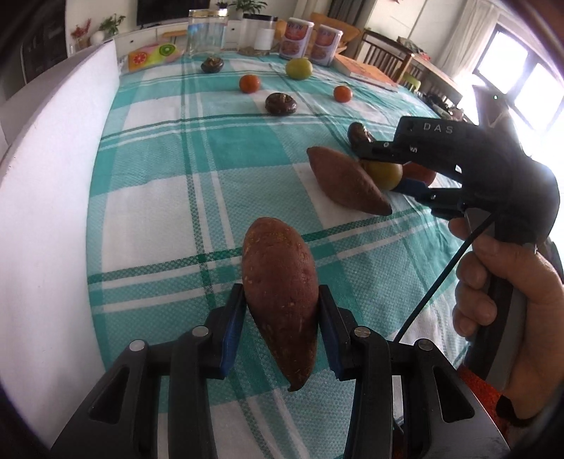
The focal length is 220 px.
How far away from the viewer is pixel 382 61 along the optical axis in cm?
150.5

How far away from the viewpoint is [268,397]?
0.351 feet

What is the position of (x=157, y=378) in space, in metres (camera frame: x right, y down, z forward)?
(-0.047, 0.056, 0.060)

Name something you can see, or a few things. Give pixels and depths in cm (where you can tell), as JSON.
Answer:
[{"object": "white wall", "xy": [53, 212]}, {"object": "reddish-brown sweet potato", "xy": [278, 300], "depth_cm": 9.9}]

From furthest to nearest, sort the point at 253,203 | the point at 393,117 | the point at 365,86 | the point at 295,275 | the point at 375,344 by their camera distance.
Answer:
the point at 365,86 → the point at 393,117 → the point at 253,203 → the point at 295,275 → the point at 375,344

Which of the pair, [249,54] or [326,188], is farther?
[249,54]

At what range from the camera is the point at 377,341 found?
70 millimetres

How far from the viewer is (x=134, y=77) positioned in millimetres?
264

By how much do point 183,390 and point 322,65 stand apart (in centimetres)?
65.7

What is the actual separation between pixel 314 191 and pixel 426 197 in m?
0.11

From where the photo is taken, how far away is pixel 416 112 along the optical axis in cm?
45.1

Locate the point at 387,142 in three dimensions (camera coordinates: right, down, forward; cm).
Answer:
(9.0, -7.6, 15.4)

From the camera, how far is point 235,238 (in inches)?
6.19

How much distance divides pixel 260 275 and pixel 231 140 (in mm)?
163

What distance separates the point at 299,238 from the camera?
0.12m

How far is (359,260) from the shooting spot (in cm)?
16.8

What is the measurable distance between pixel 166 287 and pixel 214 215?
0.07 meters

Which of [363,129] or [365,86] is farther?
[365,86]
